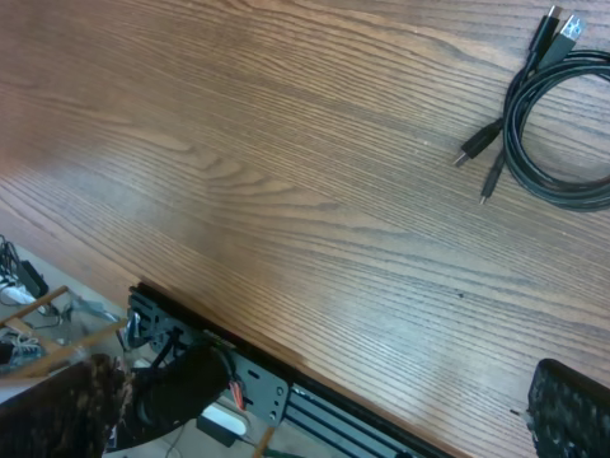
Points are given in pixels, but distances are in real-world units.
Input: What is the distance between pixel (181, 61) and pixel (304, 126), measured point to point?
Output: 6.2 inches
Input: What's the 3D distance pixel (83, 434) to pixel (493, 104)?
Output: 12.7 inches
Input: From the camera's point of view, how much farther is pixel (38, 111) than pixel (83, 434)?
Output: 19.1 inches
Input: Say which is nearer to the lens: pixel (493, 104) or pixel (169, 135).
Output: Pixel (493, 104)
